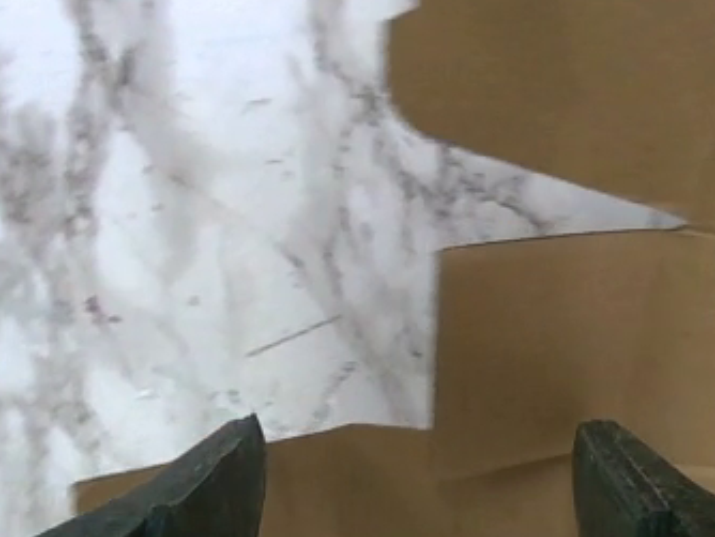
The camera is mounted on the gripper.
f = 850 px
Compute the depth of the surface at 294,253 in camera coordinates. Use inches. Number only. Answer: 11.0
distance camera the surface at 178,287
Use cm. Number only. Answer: 28.5
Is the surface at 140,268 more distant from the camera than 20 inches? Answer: no
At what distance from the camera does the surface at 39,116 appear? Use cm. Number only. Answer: 31.8
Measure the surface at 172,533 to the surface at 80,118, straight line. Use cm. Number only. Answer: 24.3
